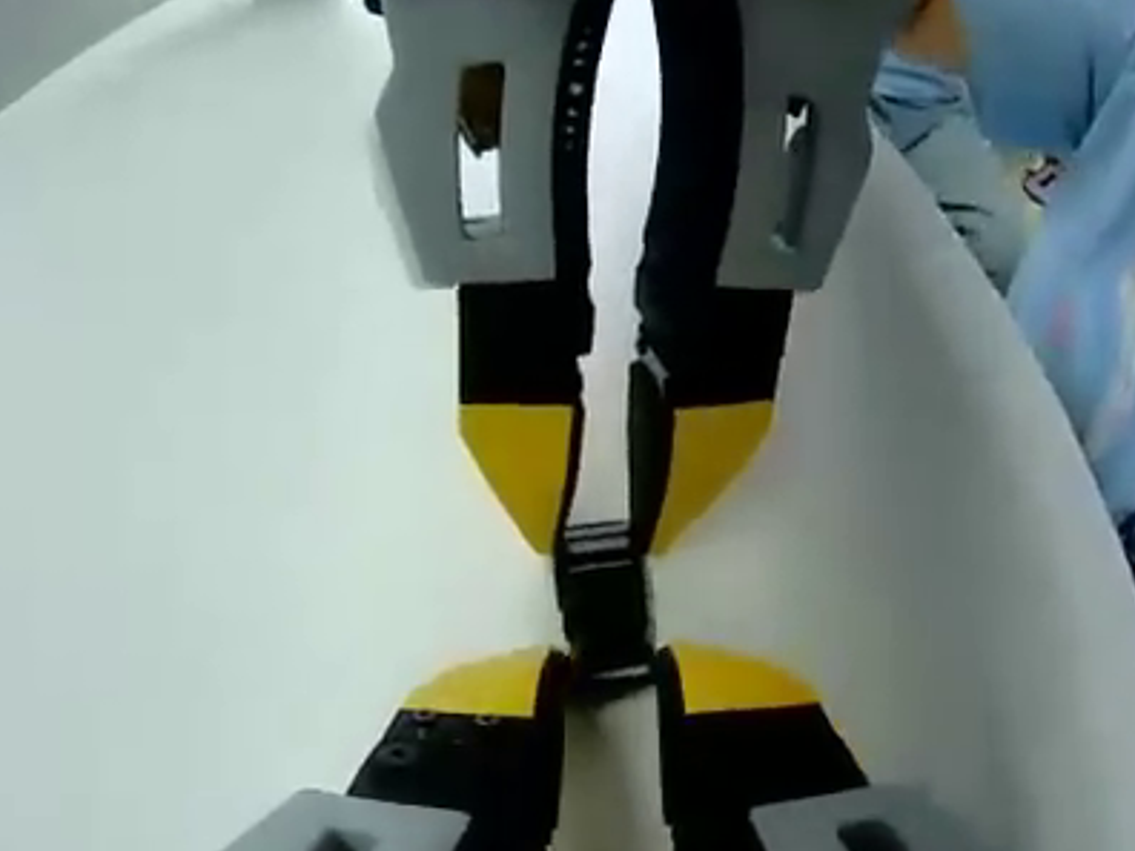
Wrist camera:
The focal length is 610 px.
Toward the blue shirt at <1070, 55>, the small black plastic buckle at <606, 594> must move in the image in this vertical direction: up.
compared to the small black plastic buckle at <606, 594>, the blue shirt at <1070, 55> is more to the right in this shot.
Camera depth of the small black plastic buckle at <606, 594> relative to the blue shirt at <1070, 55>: closer.
